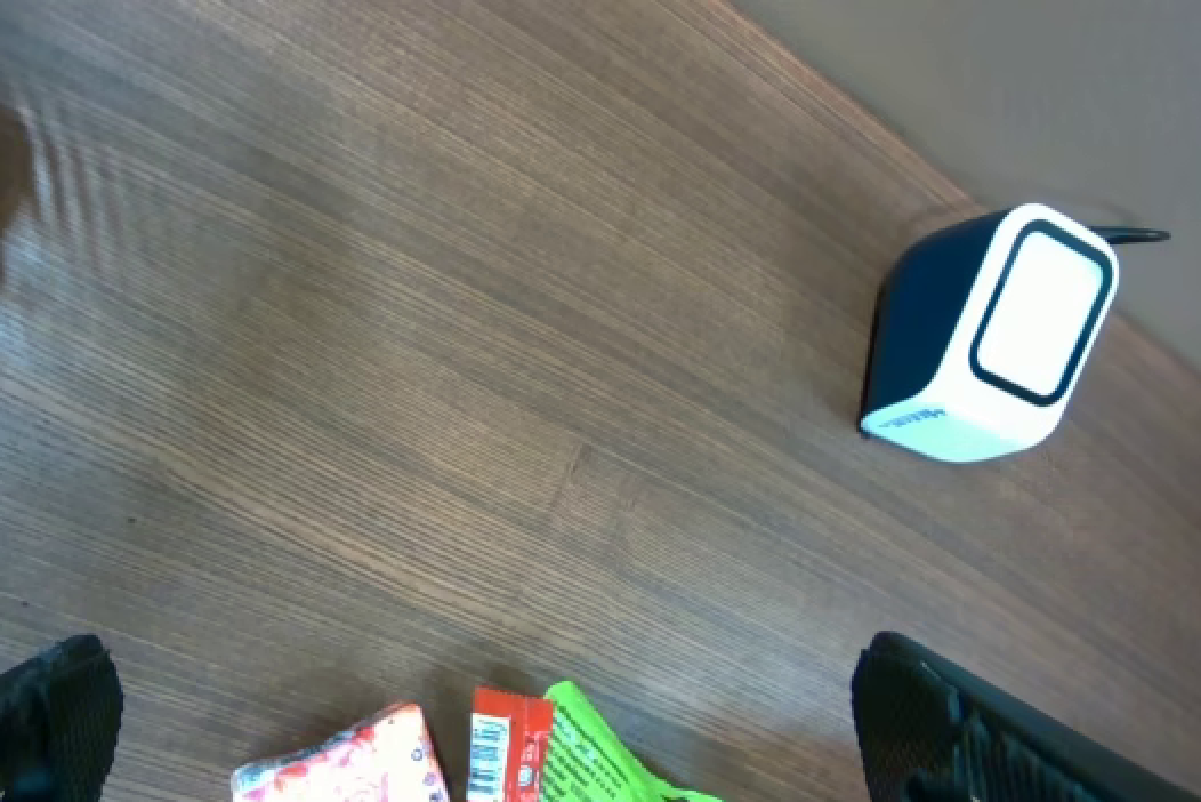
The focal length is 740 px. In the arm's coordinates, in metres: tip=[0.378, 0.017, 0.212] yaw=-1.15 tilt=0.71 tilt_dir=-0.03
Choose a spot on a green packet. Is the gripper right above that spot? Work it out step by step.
Green packet: at (597, 787)
Going straight down, the gripper lands at: (299, 579)
Gap right in the image: about 0.125 m
Gap up in the image: about -0.088 m
Image right, in the arm's axes = (cos(yaw), sin(yaw)) = (cos(-1.15), sin(-1.15)) = (0.408, -0.913)
Image up, in the arm's axes = (-sin(yaw), cos(yaw)) = (0.913, 0.408)
Move = gap right * image right + gap up * image up = 0.125 * (0.408, -0.913) + (-0.088) * (0.913, 0.408) = (-0.029, -0.150) m
New position = tip + move = (0.378, 0.017) + (-0.029, -0.150) = (0.349, -0.133) m
Length of the move = sqrt((-0.029)^2 + (-0.150)^2) = 0.153 m
Lined up (within 0.02 m)? 0.153 >= 0.02, so no
